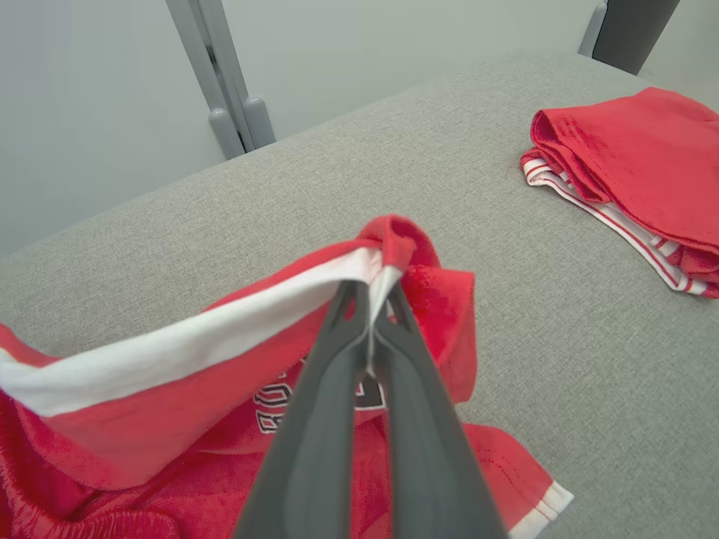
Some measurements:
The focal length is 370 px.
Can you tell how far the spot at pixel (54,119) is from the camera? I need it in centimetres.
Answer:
52.9 cm
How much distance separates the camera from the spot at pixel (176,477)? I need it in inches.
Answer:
7.8 in
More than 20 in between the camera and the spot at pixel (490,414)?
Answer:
no
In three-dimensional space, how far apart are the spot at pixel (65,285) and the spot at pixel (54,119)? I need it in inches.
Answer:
16.5 in
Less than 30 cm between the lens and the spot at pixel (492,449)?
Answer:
yes
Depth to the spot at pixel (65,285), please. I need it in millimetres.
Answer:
280 mm
